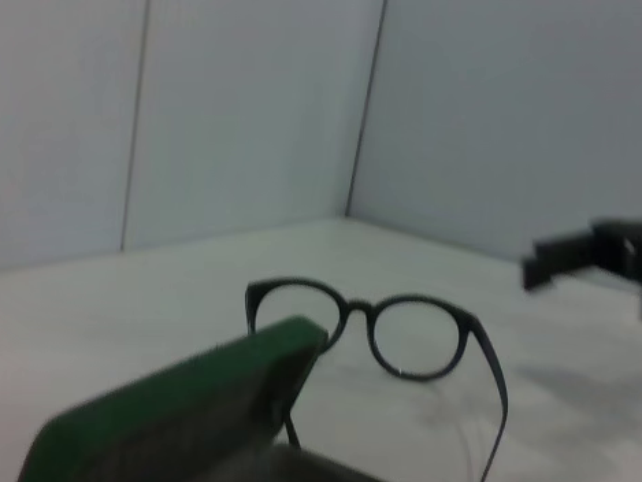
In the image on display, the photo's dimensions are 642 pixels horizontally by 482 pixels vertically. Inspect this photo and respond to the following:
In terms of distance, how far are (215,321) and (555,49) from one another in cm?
49.5

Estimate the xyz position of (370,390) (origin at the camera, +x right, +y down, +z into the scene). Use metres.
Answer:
(0.030, 0.091, 0.503)

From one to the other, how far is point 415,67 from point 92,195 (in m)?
0.447

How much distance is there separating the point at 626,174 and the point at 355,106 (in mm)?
299

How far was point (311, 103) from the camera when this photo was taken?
2.878ft

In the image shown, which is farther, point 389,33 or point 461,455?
point 389,33

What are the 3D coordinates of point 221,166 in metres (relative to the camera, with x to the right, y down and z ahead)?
(-0.093, -0.069, 0.772)

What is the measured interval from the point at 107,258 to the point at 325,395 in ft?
0.884

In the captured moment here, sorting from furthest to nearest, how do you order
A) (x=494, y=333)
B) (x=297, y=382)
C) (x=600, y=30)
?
(x=600, y=30)
(x=494, y=333)
(x=297, y=382)

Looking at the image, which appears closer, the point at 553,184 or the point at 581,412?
the point at 581,412

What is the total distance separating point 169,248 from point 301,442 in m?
0.351

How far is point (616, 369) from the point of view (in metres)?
0.626

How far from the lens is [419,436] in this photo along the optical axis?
1.489ft

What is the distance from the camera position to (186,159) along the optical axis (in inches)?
28.58

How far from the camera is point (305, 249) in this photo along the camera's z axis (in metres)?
0.821

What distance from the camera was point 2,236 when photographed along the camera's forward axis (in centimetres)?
57.9

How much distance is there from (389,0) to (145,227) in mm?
423

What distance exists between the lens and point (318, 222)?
95.1 centimetres

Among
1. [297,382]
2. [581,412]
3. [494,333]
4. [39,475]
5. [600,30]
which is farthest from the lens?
[600,30]

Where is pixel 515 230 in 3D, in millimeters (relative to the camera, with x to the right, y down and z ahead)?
(209, -11, 914)

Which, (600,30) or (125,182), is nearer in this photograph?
(125,182)

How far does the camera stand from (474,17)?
0.909 m

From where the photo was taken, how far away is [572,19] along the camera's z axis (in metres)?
0.859
